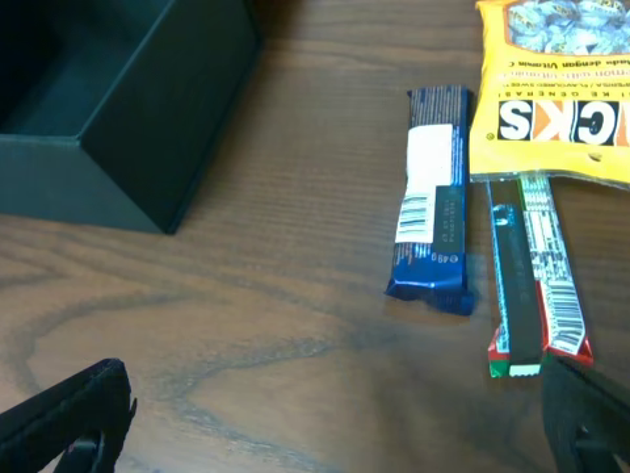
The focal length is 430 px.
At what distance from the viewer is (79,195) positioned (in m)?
0.229

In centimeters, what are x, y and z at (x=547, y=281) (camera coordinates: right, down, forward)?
(9.6, 1.9, 17.1)

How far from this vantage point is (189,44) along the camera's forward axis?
0.250 m

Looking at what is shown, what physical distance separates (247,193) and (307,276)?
68 millimetres

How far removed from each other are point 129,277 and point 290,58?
7.40 inches

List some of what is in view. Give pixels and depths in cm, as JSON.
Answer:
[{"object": "stick", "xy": [530, 281], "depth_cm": 17.3}, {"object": "container", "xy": [72, 92], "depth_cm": 33.8}]

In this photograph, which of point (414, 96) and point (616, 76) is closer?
point (616, 76)

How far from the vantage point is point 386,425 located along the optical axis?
6.85 inches

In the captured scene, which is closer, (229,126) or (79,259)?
(79,259)

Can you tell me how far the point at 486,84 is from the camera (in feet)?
0.707

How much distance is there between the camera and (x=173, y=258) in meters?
0.239

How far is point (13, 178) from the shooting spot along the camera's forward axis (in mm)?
230

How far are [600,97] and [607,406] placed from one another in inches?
6.77

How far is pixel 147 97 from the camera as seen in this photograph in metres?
0.229

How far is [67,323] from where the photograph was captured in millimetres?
231

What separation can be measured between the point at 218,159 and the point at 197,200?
3.2 cm

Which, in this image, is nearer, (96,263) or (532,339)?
(532,339)

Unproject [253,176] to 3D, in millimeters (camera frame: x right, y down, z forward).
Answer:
(-36, -36, 257)
